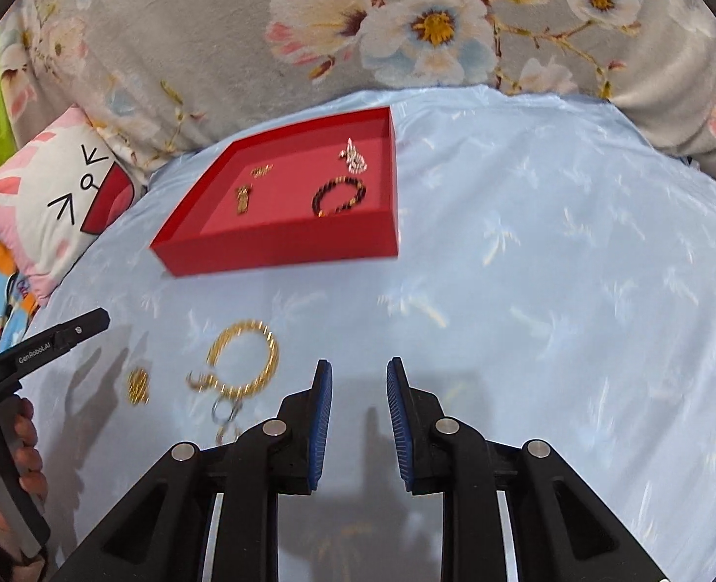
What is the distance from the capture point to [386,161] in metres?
0.338

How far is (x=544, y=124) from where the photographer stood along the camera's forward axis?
0.311 m

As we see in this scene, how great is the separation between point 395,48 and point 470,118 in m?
0.176

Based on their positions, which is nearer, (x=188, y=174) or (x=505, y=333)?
(x=505, y=333)

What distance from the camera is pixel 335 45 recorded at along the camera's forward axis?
36.6cm

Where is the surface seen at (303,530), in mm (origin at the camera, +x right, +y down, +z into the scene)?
(-29, 127, 122)

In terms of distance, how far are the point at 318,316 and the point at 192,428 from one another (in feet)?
0.405

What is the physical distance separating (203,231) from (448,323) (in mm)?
296

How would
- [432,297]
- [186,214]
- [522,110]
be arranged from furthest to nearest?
[522,110] → [186,214] → [432,297]

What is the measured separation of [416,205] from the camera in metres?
0.279

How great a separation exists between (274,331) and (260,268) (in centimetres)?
7.4

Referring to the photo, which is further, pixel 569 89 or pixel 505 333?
pixel 569 89

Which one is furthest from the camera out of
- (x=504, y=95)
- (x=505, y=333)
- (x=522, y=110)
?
(x=504, y=95)

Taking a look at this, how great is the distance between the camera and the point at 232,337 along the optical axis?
8.55 inches

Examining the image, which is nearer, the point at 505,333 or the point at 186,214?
the point at 505,333

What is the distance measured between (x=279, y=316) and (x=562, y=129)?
1.384 feet

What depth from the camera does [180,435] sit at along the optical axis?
0.551ft

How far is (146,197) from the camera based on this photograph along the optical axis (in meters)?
0.440

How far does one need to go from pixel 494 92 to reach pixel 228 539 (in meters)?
0.595

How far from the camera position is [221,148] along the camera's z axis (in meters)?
0.482

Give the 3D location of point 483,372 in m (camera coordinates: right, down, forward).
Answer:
(0.074, 0.048, 0.164)

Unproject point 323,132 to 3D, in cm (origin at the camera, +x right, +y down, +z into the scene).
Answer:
(-4.8, -22.3, 38.4)

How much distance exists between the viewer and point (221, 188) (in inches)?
14.61
